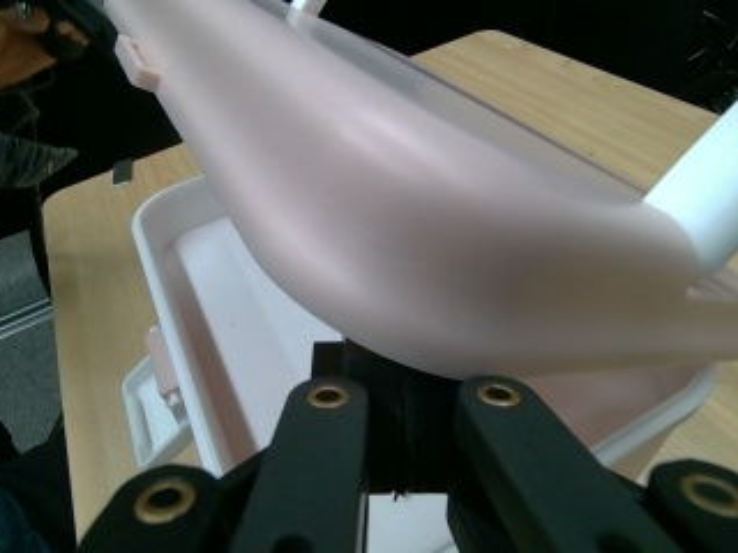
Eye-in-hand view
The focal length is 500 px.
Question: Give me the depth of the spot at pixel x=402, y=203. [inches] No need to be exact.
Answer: The spot at pixel x=402, y=203 sits about 3 in away.

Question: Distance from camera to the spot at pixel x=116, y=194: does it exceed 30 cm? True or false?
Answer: True

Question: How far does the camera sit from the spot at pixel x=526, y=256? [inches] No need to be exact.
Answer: 3 in.

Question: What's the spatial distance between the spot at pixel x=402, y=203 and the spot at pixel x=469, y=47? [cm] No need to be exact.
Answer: Straight line: 66 cm.

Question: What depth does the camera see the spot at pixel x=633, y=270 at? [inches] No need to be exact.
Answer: The camera is 3 in from the spot at pixel x=633, y=270.

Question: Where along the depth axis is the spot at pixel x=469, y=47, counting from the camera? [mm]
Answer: It's 651 mm away.

